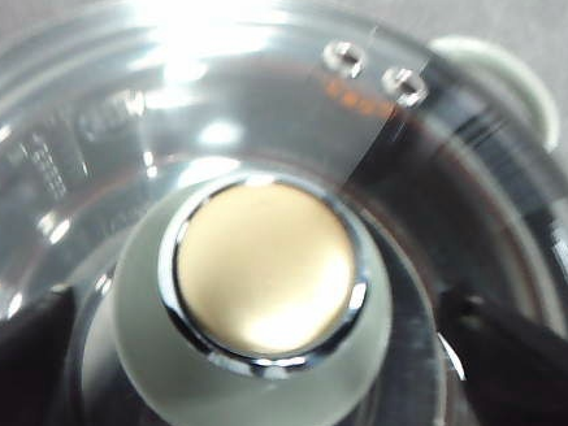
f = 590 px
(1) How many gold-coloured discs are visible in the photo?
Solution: There is one gold-coloured disc.
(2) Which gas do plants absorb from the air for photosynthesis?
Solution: Carbon dioxide
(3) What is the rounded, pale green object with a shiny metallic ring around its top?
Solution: It is the knob of a lid.
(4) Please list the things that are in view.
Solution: A clear lid with a knob, a pale green handle, a grey surface and dark gripper fingers
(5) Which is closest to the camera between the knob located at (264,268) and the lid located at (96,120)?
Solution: knob
